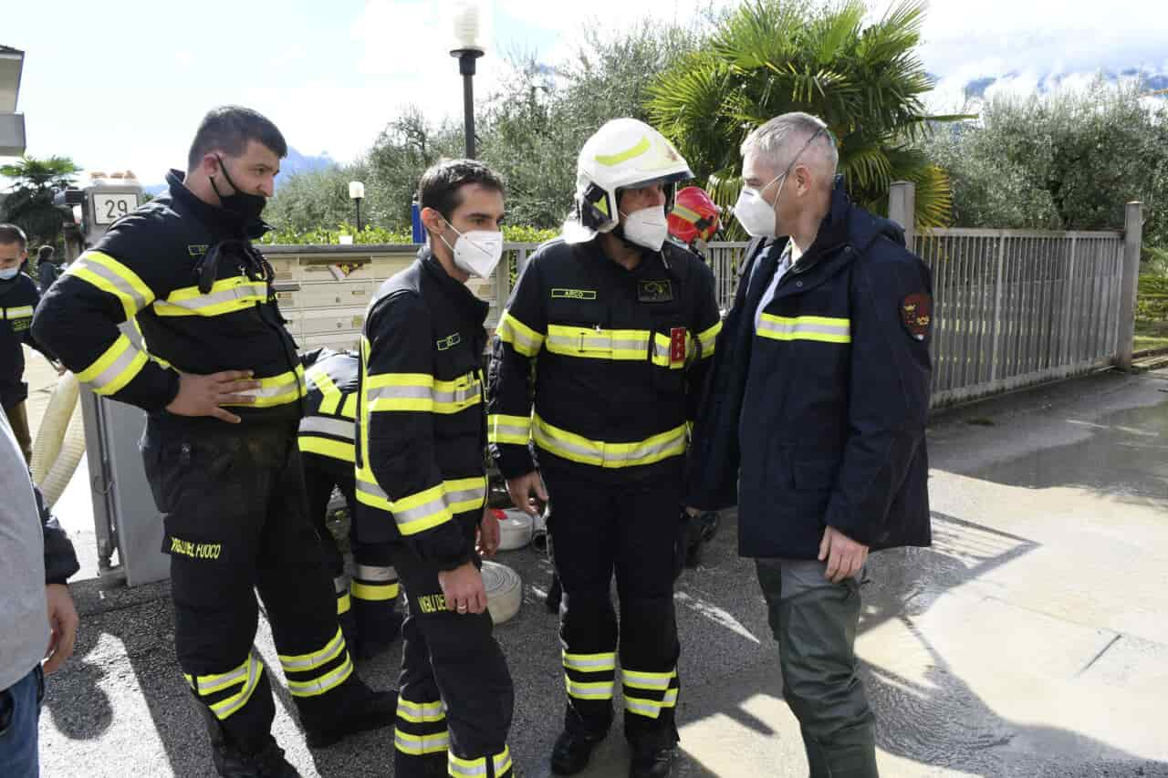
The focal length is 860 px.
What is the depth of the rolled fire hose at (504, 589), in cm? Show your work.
Edge pixels: (488, 560), (500, 624)
Actual span ≈ 31.5 cm
Apparent span = sqrt((500 - 488)^2 + (624 - 560)^2) = 65 px
Distance from the camera = focal length * actual span / apparent span = 860 * 31.5 / 65 = 416.8 cm
